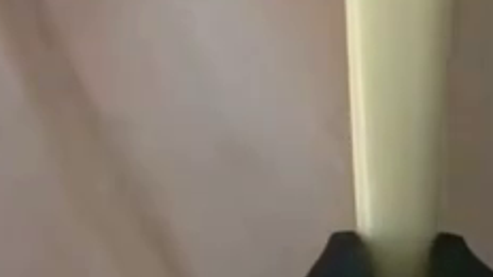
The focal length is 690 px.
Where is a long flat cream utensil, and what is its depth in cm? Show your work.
Pixel: (398, 22)
Opposite edges: (349, 60), (445, 60)
Apparent size = 445 - 349 = 96 px
True size ≈ 1.4 cm
Depth = focal length · true size / apparent size = 690 · 1.4 / 96 = 10.1 cm
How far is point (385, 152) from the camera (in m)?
0.100
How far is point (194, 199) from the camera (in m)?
0.121
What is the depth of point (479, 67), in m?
0.122
